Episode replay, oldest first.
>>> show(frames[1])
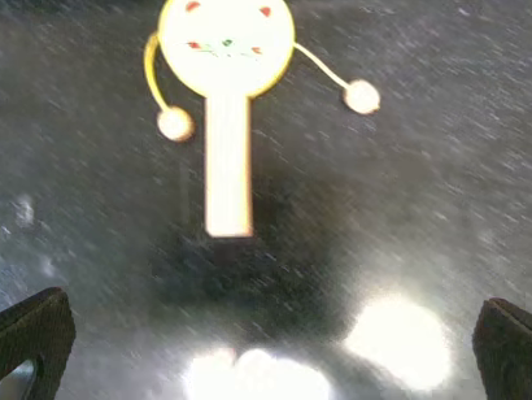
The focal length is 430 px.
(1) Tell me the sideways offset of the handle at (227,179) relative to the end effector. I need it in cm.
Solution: Left by 1.9 cm.
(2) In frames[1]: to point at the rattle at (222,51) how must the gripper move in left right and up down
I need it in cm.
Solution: Left by 2.2 cm; up by 3.7 cm.
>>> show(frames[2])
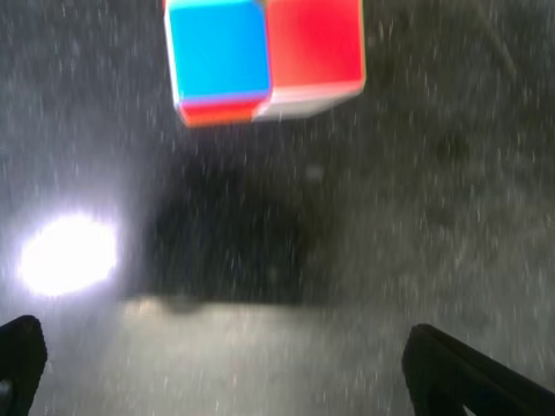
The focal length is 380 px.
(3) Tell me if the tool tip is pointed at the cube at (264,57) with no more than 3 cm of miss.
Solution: No.
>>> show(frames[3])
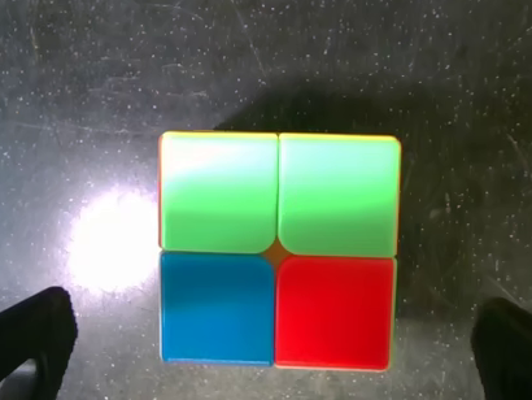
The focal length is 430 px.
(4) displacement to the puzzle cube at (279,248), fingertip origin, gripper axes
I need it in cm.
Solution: Right by 0.1 cm; up by 1.7 cm; back by 0.1 cm.
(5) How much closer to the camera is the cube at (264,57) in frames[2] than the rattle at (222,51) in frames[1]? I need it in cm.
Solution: 6.4 cm.
